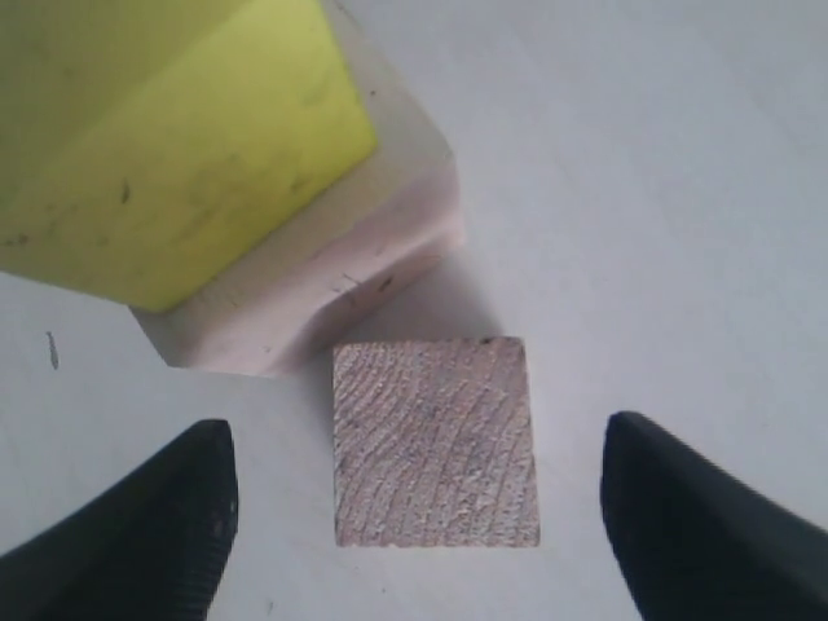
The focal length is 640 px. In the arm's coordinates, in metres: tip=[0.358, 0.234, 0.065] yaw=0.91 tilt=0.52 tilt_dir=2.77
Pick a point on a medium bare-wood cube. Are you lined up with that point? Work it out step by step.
Medium bare-wood cube: at (435, 462)
Going straight down, the gripper lands at: (438, 443)
Offset right in the picture ≈ -0.001 m
Offset up in the picture ≈ -0.004 m
Picture right, in the arm's axes = (cos(yaw), sin(yaw)) = (cos(0.91), sin(0.91)) = (0.614, 0.790)
Picture up, in the arm's axes = (-sin(yaw), cos(yaw)) = (-0.790, 0.614)
Move = offset right × picture right + offset up × picture up = -0.001 × (0.614, 0.790) + (-0.004) × (-0.790, 0.614) = (0.003, -0.003) m
New position = tip + move = (0.358, 0.234) + (0.003, -0.003) = (0.361, 0.231) m
Distance to move = √(0.003² + (-0.003)²) = 0.004 m
Lined up (within 0.02 m)? 0.004 < 0.02, so yes
